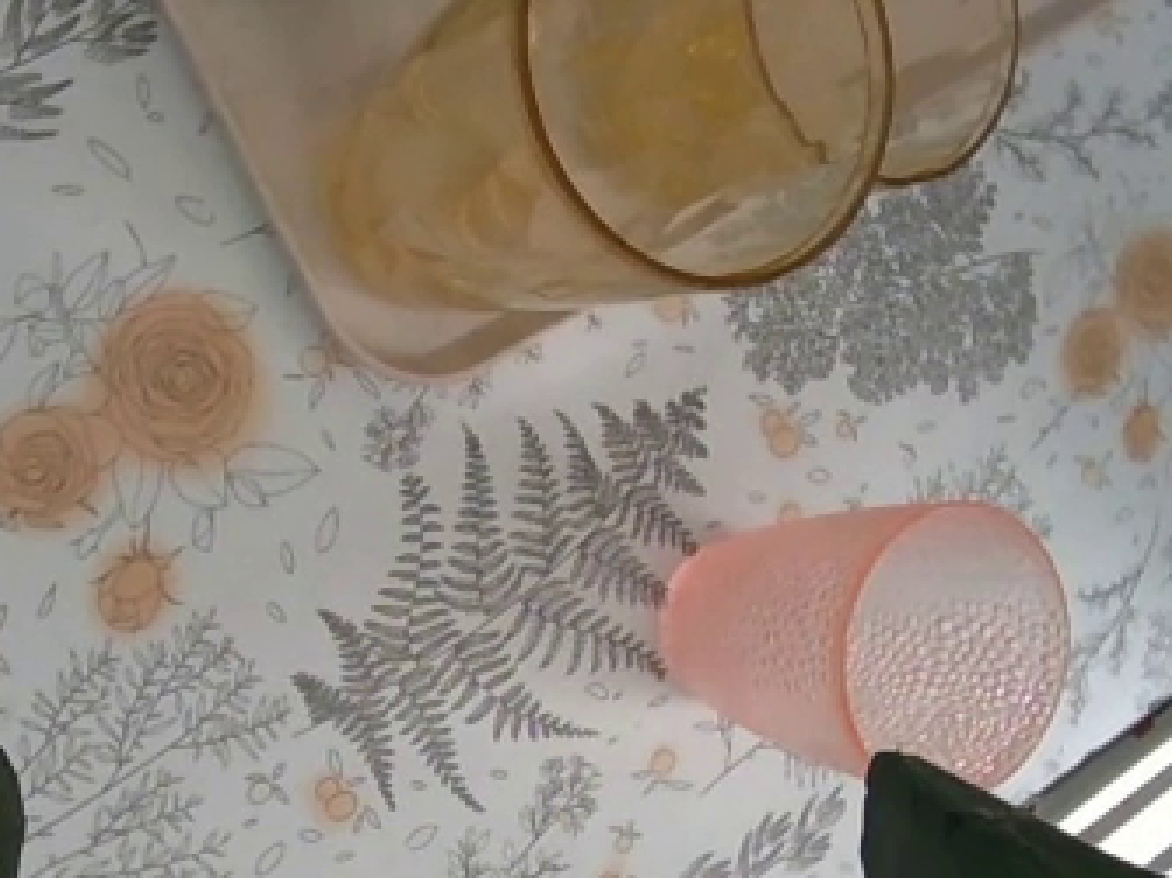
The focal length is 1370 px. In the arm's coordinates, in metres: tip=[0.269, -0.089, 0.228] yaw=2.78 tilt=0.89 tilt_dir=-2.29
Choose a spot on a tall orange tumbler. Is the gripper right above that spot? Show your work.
Tall orange tumbler: pixel (862, 634)
Going straight down, the gripper lands at: (101, 638)
Gap right in the image ≈ 0.167 m
Gap up in the image ≈ 0.002 m
Image right, in the arm's axes = (cos(yaw), sin(yaw)) = (cos(2.78), sin(2.78)) = (-0.935, 0.354)
Image up, in the arm's axes = (-sin(yaw), cos(yaw)) = (-0.354, -0.935)
Move = gap right * image right + gap up * image up = 0.167 * (-0.935, 0.354) + 0.002 * (-0.354, -0.935) = (-0.157, 0.057) m
Target = tip + move = (0.269, -0.089) + (-0.157, 0.057) = (0.112, -0.032) m
Length of the move = sqrt((-0.157)^2 + 0.057^2) = 0.167 m
Lined up (within 0.02 m)? 0.167 >= 0.02, so no
